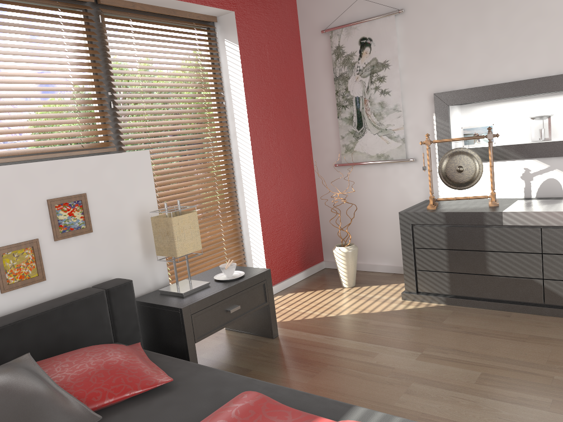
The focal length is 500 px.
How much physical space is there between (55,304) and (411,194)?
2634 millimetres

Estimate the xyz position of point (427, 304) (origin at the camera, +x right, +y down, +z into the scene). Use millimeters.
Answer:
(959, 611, 3246)

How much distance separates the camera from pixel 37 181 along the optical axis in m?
2.30

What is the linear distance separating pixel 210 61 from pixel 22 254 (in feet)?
6.37

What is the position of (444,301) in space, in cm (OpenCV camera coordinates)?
(105, 58, 320)

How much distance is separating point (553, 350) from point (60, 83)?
2.89m

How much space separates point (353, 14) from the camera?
3.83 m

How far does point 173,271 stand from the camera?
3.29 metres

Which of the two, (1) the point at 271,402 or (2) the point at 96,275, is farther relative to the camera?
(2) the point at 96,275

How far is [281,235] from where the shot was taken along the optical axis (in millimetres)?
3933

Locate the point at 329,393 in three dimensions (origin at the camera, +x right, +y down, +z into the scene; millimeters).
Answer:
(218, 839, 2276)

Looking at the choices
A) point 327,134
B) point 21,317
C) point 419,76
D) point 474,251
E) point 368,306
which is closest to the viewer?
point 21,317

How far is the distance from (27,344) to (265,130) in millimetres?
2277

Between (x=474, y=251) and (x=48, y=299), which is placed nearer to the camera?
(x=48, y=299)

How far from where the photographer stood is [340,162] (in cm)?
414

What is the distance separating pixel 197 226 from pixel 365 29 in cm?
213

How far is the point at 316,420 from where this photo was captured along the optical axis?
1.49m

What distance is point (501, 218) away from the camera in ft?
9.57

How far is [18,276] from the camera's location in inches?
87.5

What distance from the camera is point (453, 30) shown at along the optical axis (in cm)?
341

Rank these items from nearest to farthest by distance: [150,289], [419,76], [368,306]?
[150,289], [368,306], [419,76]

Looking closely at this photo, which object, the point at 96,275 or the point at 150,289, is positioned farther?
the point at 150,289

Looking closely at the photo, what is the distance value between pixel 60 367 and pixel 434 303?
231 cm
